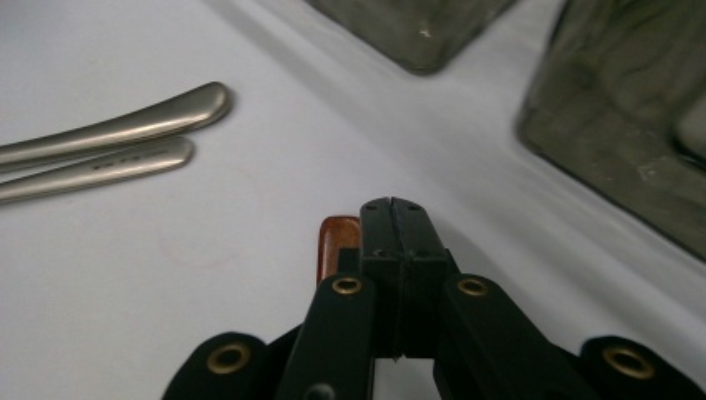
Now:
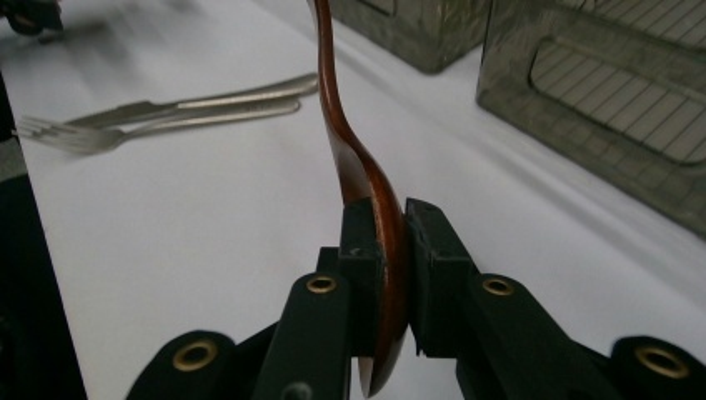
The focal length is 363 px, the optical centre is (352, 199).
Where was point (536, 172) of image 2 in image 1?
[656, 303]
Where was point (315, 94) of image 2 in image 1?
[222, 123]
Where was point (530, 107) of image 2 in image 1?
[646, 169]
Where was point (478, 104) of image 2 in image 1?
[519, 138]
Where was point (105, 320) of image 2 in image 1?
out of view
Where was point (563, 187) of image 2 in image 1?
out of view
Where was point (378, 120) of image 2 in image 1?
[334, 180]
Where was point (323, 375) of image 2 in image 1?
on the gripper
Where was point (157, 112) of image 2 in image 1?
out of view
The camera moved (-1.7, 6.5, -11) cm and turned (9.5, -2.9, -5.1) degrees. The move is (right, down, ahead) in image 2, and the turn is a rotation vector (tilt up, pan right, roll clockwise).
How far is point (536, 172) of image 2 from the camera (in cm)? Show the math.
In image 1: (656, 303)
Lens distortion: small
Without the rotation = (656, 303) rotated by (-9.5, 2.9, 5.1) degrees = (698, 411)
Parallax in y = 411 - 172 = 239 px
Pixels from centre = 411 - 199 = 212 px
Depth = (focal length × move down - pixels from centre × move ahead) / parallax = (363 × 6.5 - 212 × (-11)) / 239 = (2359.5 - (-2332)) / 239 = 4691.5 / 239 = 19.6 cm
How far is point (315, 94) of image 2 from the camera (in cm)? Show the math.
In image 1: (222, 123)
Lens distortion: small
Without the rotation = (222, 123) rotated by (-9.5, 2.9, 5.1) degrees = (249, 175)
Parallax in y = 175 - 94 = 81 px
Pixels from centre = 175 - 199 = -24 px
Depth = (focal length × move down - pixels from centre × move ahead) / parallax = (363 × 6.5 - (-24) × (-11)) / 81 = (2359.5 - 264) / 81 = 2095.5 / 81 = 25.9 cm
